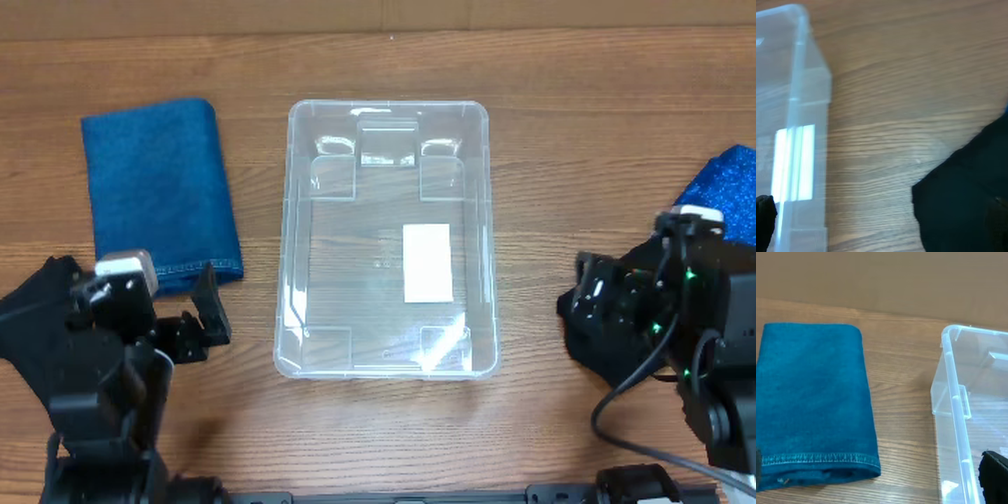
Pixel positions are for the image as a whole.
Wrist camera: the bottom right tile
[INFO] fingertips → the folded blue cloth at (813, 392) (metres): 0.27
